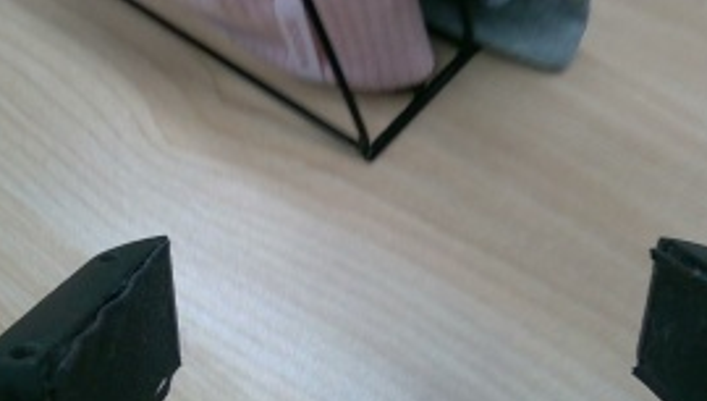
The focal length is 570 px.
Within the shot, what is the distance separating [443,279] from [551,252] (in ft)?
0.117

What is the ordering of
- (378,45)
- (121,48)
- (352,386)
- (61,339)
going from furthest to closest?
(121,48)
(378,45)
(352,386)
(61,339)

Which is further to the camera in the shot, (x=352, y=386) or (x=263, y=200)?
(x=263, y=200)

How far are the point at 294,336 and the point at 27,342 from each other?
105mm

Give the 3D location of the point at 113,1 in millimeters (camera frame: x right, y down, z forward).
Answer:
(-100, -83, 242)

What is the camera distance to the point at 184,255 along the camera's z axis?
0.179 metres

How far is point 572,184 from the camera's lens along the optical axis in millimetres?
192

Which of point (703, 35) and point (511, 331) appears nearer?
point (511, 331)

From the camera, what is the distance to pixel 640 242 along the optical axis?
0.592 ft

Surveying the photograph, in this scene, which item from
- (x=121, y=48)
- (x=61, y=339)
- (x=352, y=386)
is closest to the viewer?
(x=61, y=339)

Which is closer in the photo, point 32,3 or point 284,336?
point 284,336

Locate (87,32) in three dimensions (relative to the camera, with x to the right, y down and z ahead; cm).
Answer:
(-10.7, -6.7, 23.2)

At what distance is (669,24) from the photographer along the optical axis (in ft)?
0.767

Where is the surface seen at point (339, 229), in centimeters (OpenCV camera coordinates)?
(-0.5, 0.9, 18.3)

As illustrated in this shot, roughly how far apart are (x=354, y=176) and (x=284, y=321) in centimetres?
5.5

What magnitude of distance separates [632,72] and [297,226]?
0.468ft

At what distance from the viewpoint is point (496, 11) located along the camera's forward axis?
219mm

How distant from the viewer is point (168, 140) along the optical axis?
0.664 feet

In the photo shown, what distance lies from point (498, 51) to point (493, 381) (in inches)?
5.08

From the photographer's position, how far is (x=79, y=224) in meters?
0.185

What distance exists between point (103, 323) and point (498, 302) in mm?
124

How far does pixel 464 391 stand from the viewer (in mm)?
156

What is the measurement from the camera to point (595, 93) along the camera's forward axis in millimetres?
214
